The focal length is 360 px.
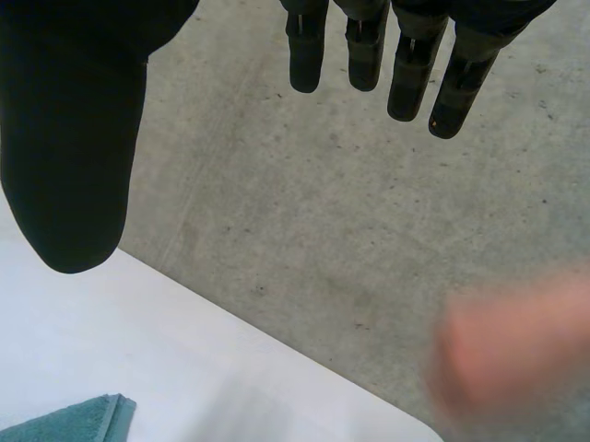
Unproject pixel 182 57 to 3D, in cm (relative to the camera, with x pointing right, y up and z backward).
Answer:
(-21.1, 31.1, -70.0)

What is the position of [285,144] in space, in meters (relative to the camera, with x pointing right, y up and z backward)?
(-0.012, 0.139, -0.683)

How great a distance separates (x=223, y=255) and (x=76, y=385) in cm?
33.7

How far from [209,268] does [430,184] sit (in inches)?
17.77

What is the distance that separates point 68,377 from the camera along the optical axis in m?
0.453

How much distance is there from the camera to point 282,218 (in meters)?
0.698

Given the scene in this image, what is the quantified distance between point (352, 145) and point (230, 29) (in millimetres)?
320

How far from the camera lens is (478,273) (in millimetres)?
646

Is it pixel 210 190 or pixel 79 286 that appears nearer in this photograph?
pixel 79 286

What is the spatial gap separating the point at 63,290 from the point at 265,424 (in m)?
0.381

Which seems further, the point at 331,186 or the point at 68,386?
the point at 331,186

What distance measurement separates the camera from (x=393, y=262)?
67.1 centimetres

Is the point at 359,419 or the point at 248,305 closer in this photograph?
the point at 359,419

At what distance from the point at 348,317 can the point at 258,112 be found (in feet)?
1.397

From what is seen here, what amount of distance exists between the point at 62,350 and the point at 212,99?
48.5 centimetres

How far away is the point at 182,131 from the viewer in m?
0.715

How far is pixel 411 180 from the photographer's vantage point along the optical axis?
65.1cm

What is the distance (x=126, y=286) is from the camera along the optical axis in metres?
0.658

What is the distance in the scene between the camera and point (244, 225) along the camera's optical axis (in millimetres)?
713

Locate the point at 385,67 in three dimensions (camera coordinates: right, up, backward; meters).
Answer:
(0.166, 0.266, -0.638)

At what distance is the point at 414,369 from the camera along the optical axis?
26.99 inches
